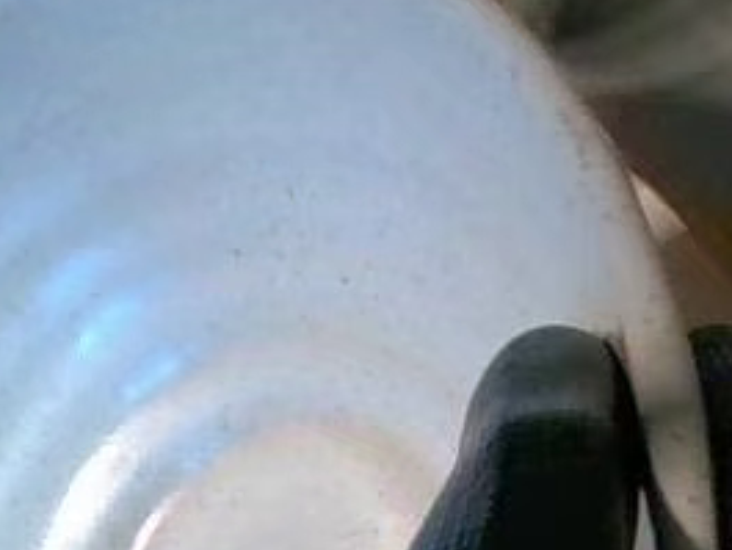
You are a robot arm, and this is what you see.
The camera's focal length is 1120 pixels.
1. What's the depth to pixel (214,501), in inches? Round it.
approximately 7 inches
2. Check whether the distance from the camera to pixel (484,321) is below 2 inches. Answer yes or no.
no
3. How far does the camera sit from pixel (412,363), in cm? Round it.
approximately 15 centimetres
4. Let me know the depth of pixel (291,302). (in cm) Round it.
approximately 16 centimetres
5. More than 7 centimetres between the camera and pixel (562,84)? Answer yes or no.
yes
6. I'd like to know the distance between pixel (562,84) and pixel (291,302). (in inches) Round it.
approximately 3 inches
